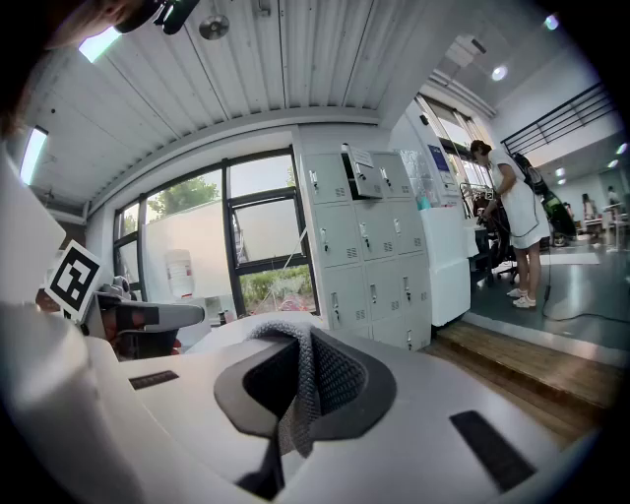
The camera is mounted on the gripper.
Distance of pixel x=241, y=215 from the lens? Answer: 1755 millimeters.
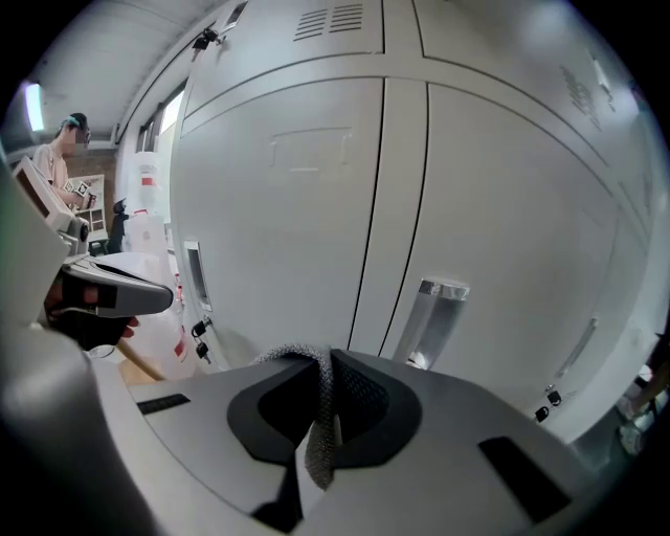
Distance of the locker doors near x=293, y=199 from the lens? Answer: 114 millimeters.
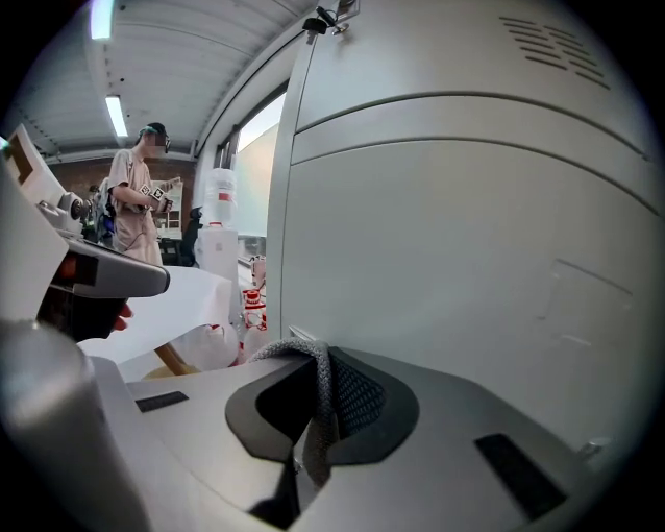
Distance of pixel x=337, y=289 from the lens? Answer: 103 millimeters.
